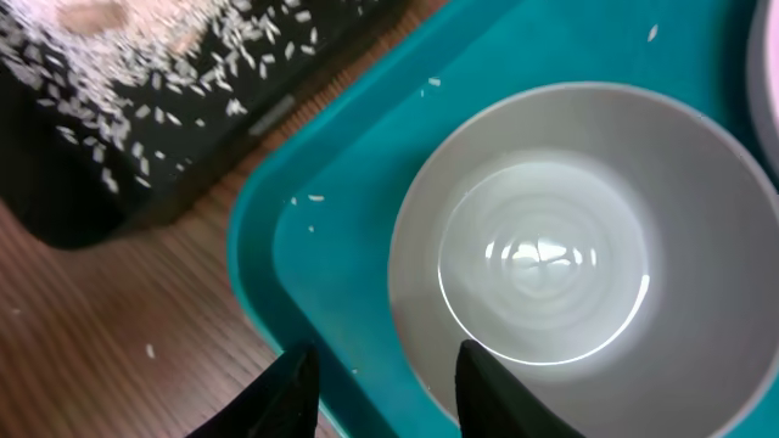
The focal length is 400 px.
- Does a leftward nudge carry the round pale grey-green bowl seen at column 542, row 260 away from the centre or toward the centre of the image?
a) toward the centre b) away from the centre
- a) toward the centre
- Which side of the frame should the arm head for if it wants to touch the round pale grey-green bowl seen at column 542, row 260: left or right?
a) right b) left
- a) right
